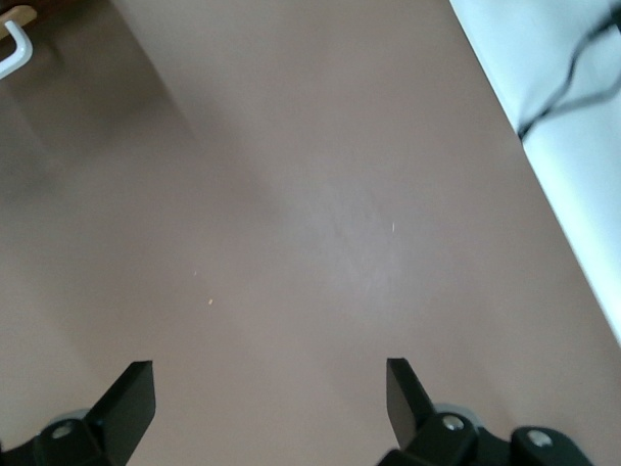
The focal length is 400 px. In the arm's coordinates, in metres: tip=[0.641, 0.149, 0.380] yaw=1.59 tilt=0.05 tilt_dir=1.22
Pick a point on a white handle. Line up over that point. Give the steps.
White handle: at (22, 52)
Going straight down, the gripper lands at: (272, 228)
Error right in the image ~ -0.229 m
Error up in the image ~ 0.190 m
Image right, in the arm's axes = (cos(yaw), sin(yaw)) = (cos(1.59), sin(1.59)) = (-0.019, 1.000)
Image up, in the arm's axes = (-sin(yaw), cos(yaw)) = (-1.000, -0.019)
Move = error right * image right + error up * image up = -0.229 * (-0.019, 1.000) + 0.190 * (-1.000, -0.019) = (-0.186, -0.233) m
Goal = tip + move = (0.641, 0.149) + (-0.186, -0.233) = (0.455, -0.084) m
Length of the move = sqrt((-0.186)**2 + (-0.233)**2) = 0.298 m
Already lined up (within 0.02 m)? 0.298 >= 0.02, so no
